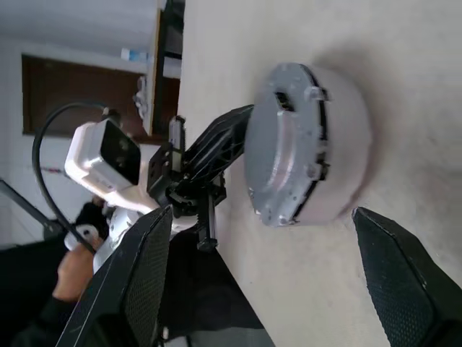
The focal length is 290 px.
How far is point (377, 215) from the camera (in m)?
0.092
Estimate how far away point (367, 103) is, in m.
0.138
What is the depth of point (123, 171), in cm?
19.2
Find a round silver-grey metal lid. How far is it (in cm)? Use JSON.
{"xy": [286, 137], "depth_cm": 13.0}
